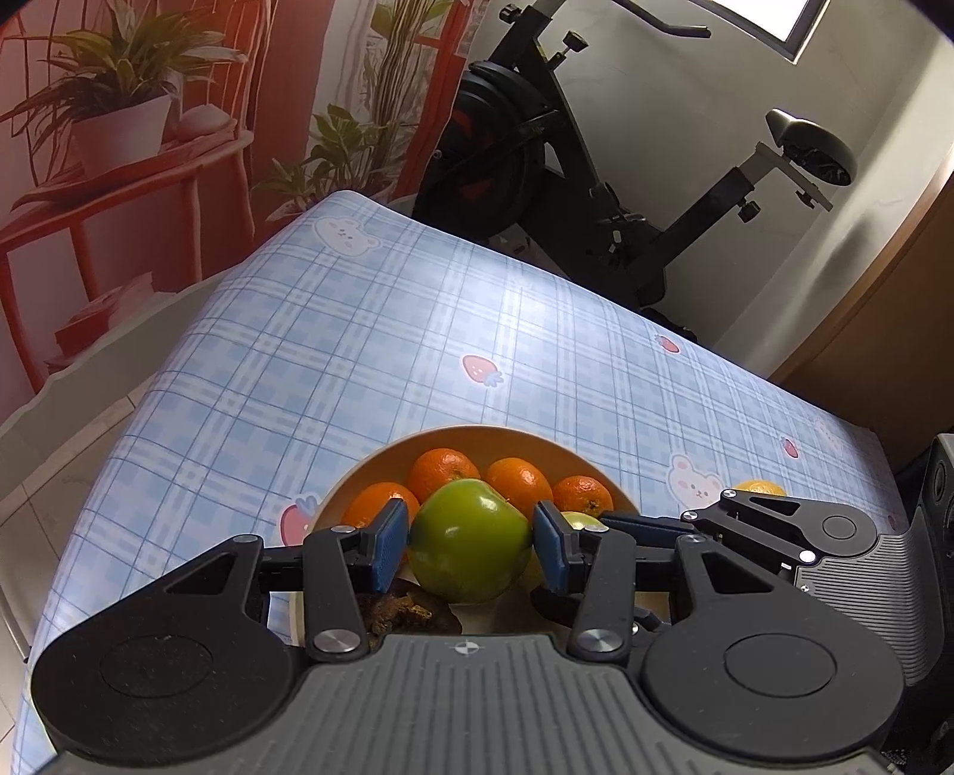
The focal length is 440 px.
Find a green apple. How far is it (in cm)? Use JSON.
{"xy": [468, 542], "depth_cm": 12.1}
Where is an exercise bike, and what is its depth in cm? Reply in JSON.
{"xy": [488, 179], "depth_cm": 85.2}
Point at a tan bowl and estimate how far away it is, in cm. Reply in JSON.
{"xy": [485, 445], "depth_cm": 21.0}
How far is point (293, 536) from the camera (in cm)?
17.2
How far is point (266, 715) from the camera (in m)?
0.04
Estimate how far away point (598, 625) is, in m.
0.06
